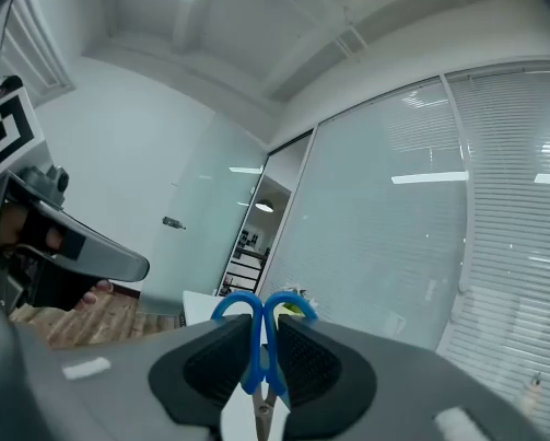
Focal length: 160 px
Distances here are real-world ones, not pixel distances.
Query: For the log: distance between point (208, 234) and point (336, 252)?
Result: About 147.7cm
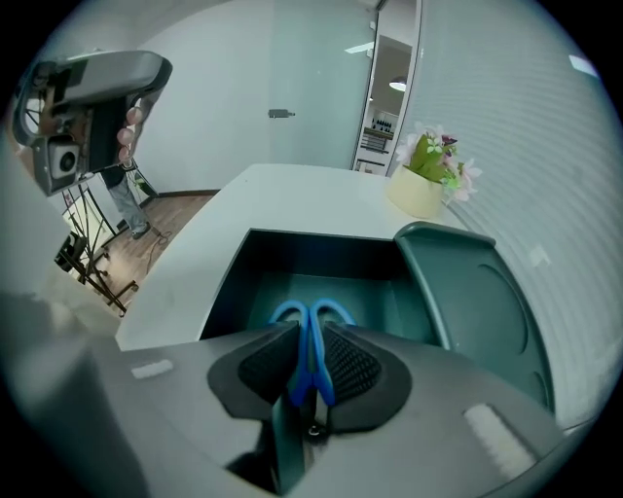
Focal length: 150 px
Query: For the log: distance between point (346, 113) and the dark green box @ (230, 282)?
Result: About 179.2cm
